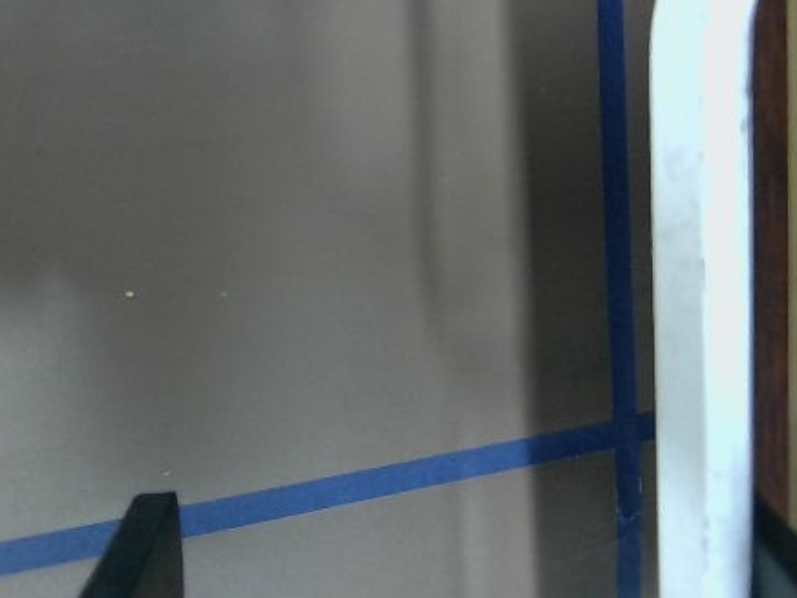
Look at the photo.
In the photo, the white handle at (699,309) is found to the right of the gripper.
